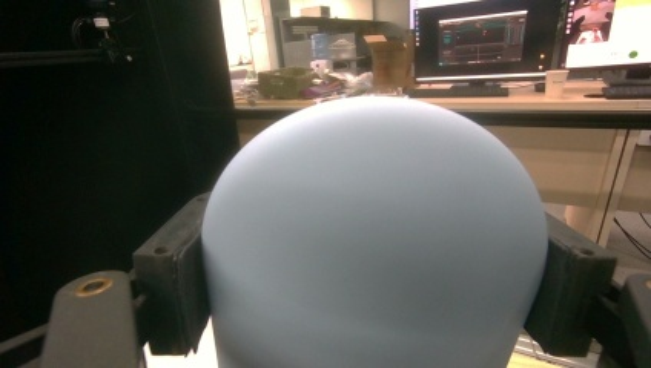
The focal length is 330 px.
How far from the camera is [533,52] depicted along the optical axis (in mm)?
1499

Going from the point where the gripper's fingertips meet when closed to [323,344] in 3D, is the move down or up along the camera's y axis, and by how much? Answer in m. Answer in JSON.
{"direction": "down", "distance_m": 0.026}

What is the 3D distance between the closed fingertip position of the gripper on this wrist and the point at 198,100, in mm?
1384

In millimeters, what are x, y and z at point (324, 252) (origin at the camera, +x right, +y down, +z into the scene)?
(0, 13, 66)

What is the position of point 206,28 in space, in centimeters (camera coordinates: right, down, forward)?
(-44.5, -58.5, 124.9)

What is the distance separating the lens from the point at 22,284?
104.9 cm

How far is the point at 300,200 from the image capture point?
2.62 inches

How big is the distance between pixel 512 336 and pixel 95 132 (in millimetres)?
1429

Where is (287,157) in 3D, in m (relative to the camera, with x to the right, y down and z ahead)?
(-0.008, -0.006, 0.069)

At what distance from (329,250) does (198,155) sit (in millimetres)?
1471

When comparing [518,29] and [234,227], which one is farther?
[518,29]

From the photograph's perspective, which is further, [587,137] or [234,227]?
[587,137]

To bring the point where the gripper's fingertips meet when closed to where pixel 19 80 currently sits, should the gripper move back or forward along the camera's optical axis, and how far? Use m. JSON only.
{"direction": "forward", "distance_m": 0.887}

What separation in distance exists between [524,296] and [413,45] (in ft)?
6.041

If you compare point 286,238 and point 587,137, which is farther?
point 587,137

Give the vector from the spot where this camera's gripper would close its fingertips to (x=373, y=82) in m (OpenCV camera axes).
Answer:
(0.243, -0.532, 1.609)

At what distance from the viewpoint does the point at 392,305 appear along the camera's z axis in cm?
6.5

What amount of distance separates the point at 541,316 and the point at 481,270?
0.080 ft

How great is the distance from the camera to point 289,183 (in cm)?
6.7

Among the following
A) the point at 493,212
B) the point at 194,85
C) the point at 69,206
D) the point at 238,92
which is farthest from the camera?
the point at 238,92

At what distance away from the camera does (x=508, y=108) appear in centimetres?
92.5

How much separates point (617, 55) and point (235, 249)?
1890 millimetres

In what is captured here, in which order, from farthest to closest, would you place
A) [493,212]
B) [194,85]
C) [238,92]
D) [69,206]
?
[238,92]
[194,85]
[69,206]
[493,212]

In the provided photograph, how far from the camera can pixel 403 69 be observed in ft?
5.470

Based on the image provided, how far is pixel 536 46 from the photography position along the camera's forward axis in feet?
4.870

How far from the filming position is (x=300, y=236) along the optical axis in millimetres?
66

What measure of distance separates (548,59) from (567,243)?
1.796m
